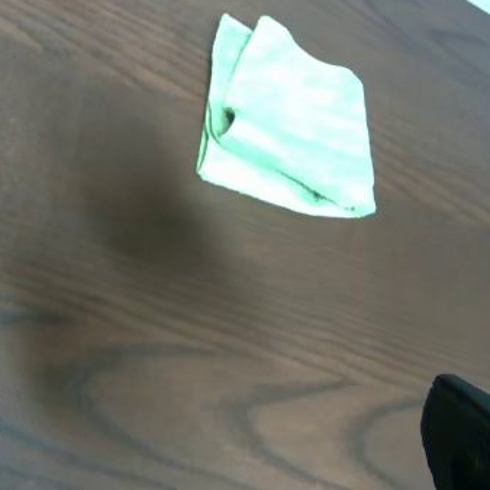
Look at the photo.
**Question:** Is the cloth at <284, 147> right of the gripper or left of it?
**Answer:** right

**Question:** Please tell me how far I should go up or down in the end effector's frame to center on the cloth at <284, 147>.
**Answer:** down 1.1 inches

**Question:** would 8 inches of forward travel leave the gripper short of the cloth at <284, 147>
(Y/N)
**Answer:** Y

